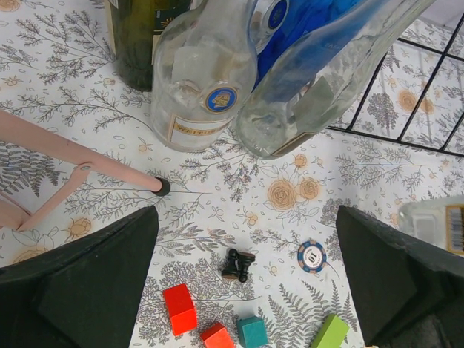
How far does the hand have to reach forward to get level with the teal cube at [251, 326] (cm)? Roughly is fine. approximately 1 centimeter
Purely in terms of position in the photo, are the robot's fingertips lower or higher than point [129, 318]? higher
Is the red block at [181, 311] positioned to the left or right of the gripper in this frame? left
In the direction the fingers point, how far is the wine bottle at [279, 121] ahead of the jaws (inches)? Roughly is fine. approximately 7 inches
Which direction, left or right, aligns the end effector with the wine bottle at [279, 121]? right
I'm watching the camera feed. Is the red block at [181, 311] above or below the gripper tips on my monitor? below
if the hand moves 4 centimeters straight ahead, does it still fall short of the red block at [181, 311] nope
